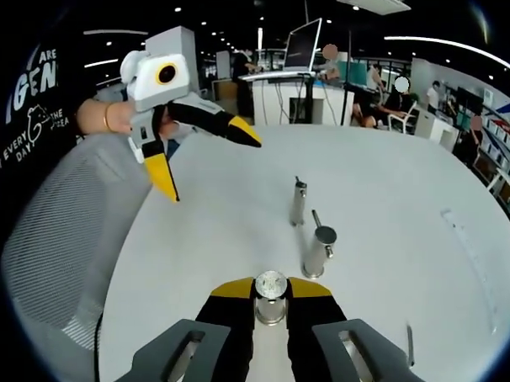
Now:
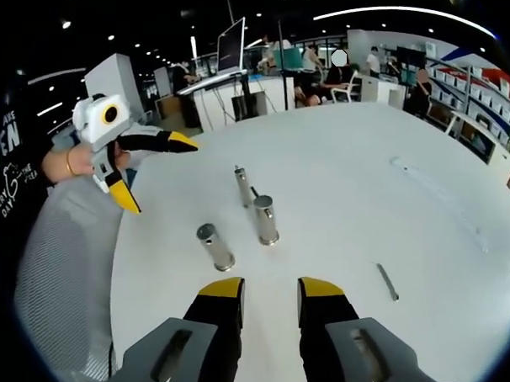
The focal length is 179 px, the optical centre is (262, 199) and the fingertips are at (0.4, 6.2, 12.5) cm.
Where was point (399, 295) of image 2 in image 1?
[414, 362]
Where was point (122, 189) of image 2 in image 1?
[161, 166]
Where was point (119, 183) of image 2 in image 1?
[158, 157]
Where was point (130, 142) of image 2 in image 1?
[182, 113]
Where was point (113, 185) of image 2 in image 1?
[150, 157]
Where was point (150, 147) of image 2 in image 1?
[204, 126]
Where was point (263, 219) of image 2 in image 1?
[319, 253]
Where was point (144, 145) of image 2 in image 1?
[197, 122]
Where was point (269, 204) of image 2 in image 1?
[332, 241]
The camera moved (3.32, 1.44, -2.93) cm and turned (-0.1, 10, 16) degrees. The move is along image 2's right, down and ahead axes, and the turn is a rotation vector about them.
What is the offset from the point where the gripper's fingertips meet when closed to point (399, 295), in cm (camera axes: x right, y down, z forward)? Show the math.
Match in image 1: (414, 362)
Lens distortion: too large to triangulate
Depth ≈ 13.3 cm
Right of the camera ≈ 15.4 cm
Down from the camera ≈ 10.8 cm
Offset = (right, down, depth) - fingertips = (15.4, 10.8, 13.3) - (0.4, 6.2, 12.5) = (15.0, 4.6, 0.8) cm
Is that point where the fingertips would close? no
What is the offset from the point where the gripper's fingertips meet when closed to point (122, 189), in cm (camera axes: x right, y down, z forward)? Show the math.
Match in image 1: (161, 166)
Lens distortion: too large to triangulate
Depth ≈ 16.6 cm
Right of the camera ≈ -16.8 cm
Down from the camera ≈ -1.1 cm
Offset = (right, down, depth) - fingertips = (-16.8, -1.1, 16.6) - (0.4, 6.2, 12.5) = (-17.2, -7.3, 4.1) cm
Is that point where the fingertips would close? no
